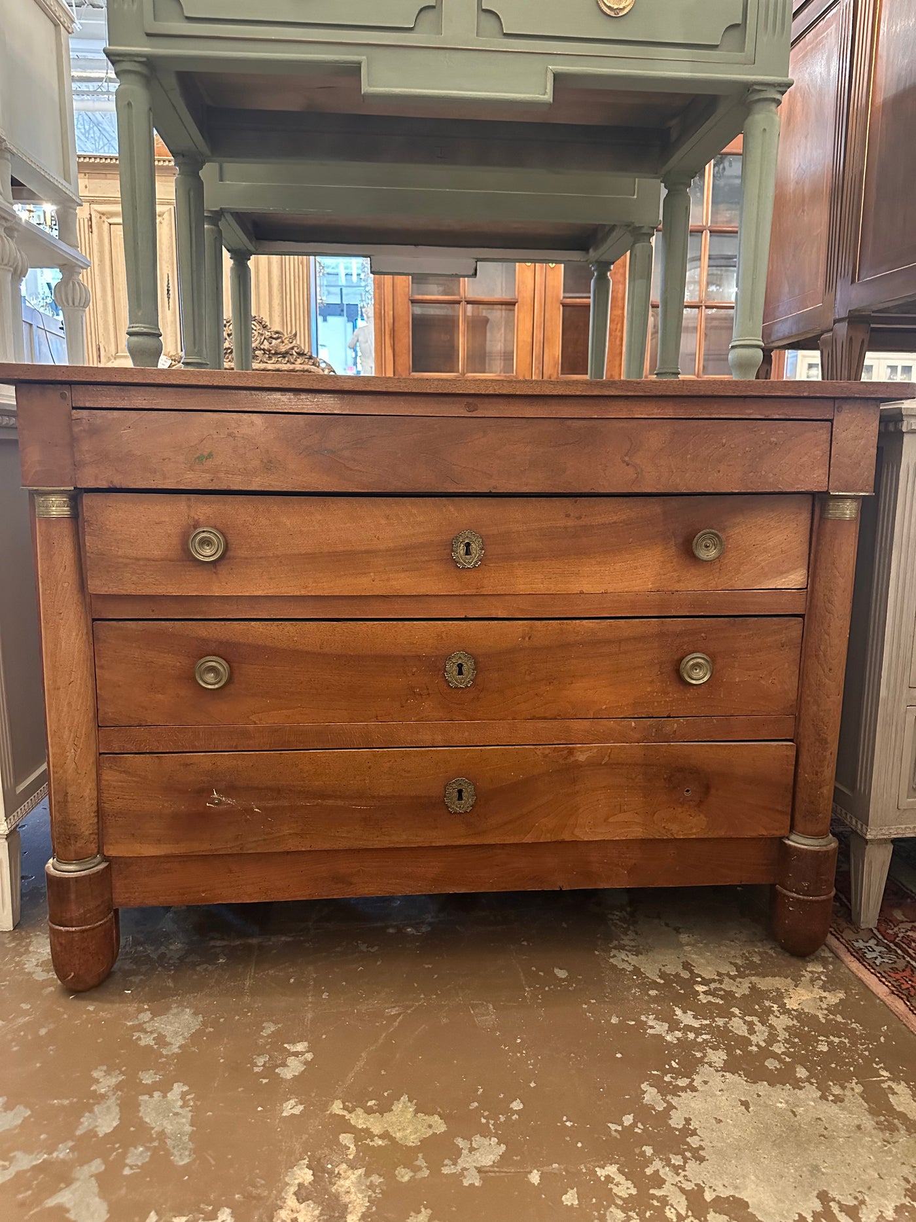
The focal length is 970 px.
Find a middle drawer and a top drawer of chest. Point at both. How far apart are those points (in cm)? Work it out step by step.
Middle drawer: at (438, 671), depth ≈ 142.6 cm
Top drawer of chest: at (449, 452), depth ≈ 137.1 cm
Offset in the image plane ≈ 31.4 cm
Depth offset = 142.6 - 137.1 = 5.5 cm
Total distance = √(offset in the image plane² + depth offset²) = √(31.4² + 5.5²) = 31.9 cm
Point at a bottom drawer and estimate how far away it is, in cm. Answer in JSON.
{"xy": [442, 797], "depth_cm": 145.0}
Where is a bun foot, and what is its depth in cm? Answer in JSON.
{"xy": [82, 925], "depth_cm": 140.3}
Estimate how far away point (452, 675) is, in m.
1.426
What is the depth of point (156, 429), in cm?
132.4
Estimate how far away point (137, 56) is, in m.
1.382
